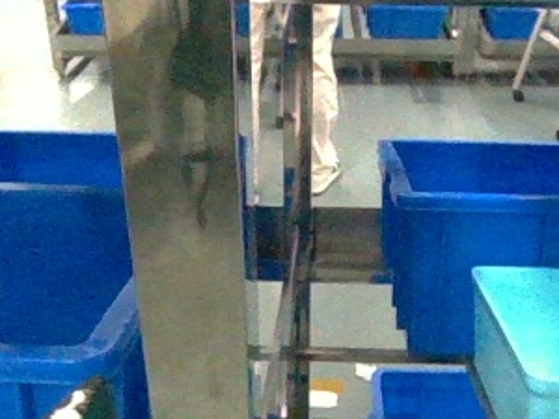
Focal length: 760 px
Give me the depth of the spot at pixel (218, 388). -> around 274 mm
distance from camera to the spot at pixel (459, 358)? -> around 764 mm
Depth-wise, the spot at pixel (177, 243) or the spot at pixel (489, 319): which comes first? -> the spot at pixel (177, 243)
Can you tell me which is farther away, the spot at pixel (6, 166) or the spot at pixel (163, 257)? -> the spot at pixel (6, 166)
From this vantage point, how far off is the spot at pixel (32, 142)? -> around 1044 mm
I want to know how far the spot at pixel (6, 166) is from the spot at pixel (32, 142). -> around 50 mm
What's the spatial distance between the spot at pixel (177, 243) and the spot at pixel (218, 388)? -> around 61 mm
